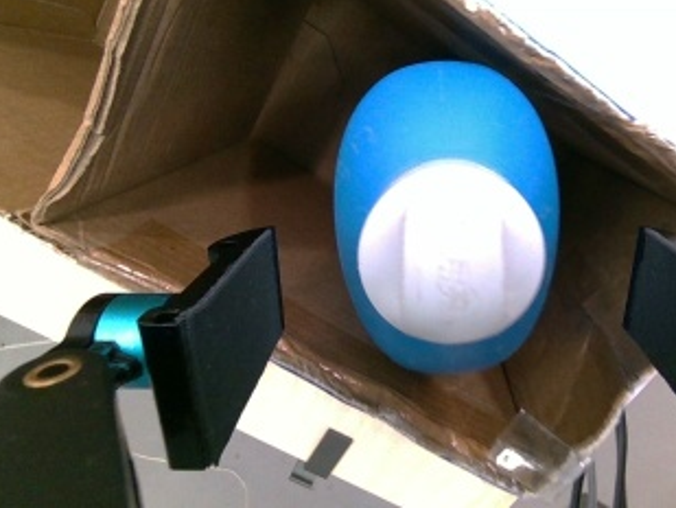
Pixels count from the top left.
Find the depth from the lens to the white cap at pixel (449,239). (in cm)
around 7.5 cm
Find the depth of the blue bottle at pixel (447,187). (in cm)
around 7.4 cm
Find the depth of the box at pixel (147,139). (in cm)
around 13.5 cm
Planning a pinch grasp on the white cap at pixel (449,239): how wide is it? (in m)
around 0.031 m
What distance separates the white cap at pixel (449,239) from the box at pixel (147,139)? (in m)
around 0.106 m
